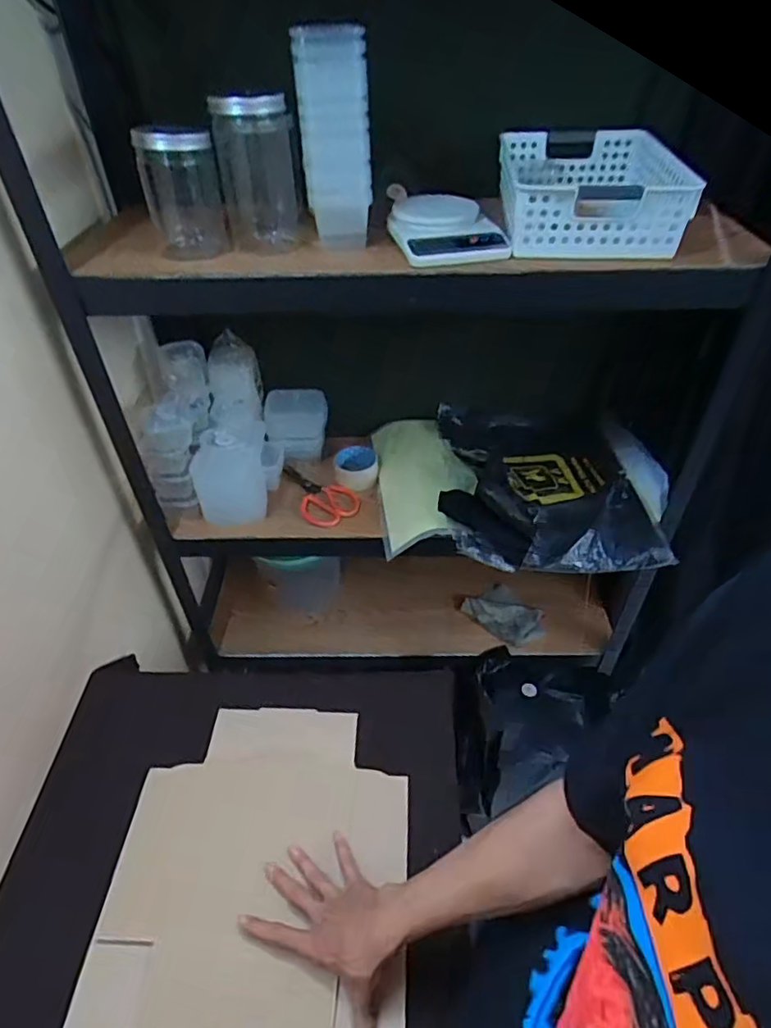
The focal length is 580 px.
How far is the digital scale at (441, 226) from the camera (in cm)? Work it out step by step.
Edges: (388, 232), (505, 233)
Actual size ≈ 14.8 cm
Size in pixels = sqrt((505 - 388)^2 + (233 - 232)^2) = 117 px
Distance = focal length * actual size / size in pixels = 580 * 14.8 / 117 = 73.4 cm
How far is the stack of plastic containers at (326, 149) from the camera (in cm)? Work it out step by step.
Edges: (326, 25), (340, 246)
Actual size ≈ 26.5 cm
Size in pixels = sqrt((340 - 326)^2 + (246 - 25)^2) = 221 px
Distance = focal length * actual size / size in pixels = 580 * 26.5 / 221 = 69.5 cm
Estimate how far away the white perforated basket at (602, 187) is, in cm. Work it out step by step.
Edges: (499, 191), (704, 191)
Actual size ≈ 27.0 cm
Size in pixels = 704 - 499 = 205 px
Distance = focal length * actual size / size in pixels = 580 * 27.0 / 205 = 76.4 cm
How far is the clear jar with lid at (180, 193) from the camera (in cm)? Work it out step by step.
Edges: (168, 128), (192, 259)
Actual size ≈ 16.5 cm
Size in pixels = sqrt((192 - 168)^2 + (259 - 128)^2) = 133 px
Distance = focal length * actual size / size in pixels = 580 * 16.5 / 133 = 72.0 cm
